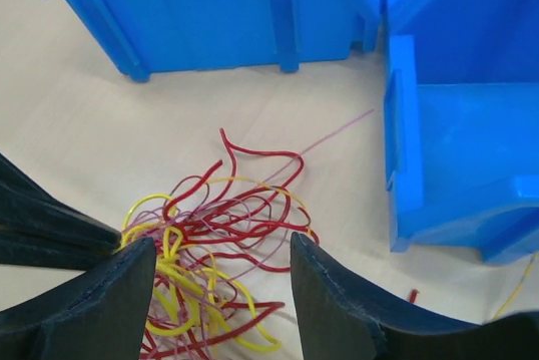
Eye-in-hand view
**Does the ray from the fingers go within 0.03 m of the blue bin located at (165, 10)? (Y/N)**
N

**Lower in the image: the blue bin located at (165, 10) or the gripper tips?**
the gripper tips

